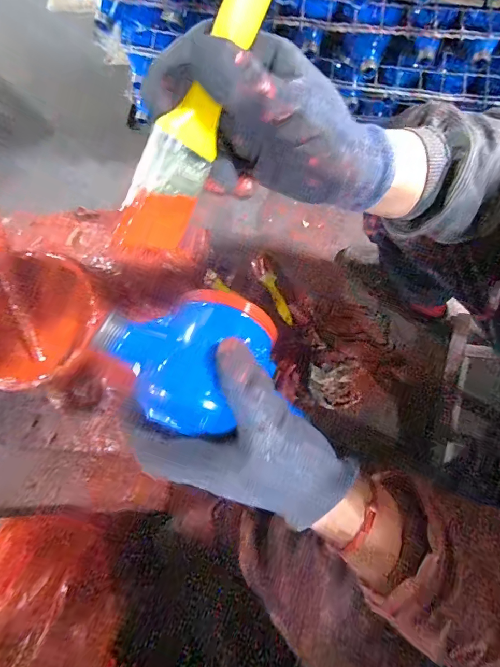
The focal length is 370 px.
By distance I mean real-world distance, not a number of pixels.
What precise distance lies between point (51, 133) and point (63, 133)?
0.090 feet

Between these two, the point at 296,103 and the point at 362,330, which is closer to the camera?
the point at 296,103

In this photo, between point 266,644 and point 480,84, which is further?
point 266,644

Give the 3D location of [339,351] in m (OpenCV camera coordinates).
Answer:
(0.193, 0.033, 0.746)

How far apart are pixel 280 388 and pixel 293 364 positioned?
0.06 m

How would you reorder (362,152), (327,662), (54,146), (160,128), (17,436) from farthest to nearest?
(54,146) → (327,662) → (17,436) → (362,152) → (160,128)

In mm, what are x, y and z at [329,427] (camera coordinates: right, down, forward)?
(159, 173, 696)

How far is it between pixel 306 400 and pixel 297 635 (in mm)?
417

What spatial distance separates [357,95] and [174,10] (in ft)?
0.97

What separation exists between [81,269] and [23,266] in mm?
56

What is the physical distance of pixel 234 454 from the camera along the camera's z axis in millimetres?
220

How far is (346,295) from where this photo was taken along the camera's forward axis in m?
0.76

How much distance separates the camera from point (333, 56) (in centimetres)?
53.0

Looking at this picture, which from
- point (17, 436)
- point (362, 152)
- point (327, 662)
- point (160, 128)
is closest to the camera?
point (160, 128)

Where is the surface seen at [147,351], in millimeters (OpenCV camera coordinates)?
(-59, 9, 232)

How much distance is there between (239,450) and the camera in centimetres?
21.9

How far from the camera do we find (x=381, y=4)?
44.7 centimetres

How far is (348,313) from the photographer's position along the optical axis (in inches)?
29.93

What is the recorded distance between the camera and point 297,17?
1.478 feet

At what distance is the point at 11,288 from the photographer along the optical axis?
39.4 cm

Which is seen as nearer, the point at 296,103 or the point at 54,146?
the point at 296,103

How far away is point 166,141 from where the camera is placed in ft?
0.55

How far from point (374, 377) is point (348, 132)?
603 mm
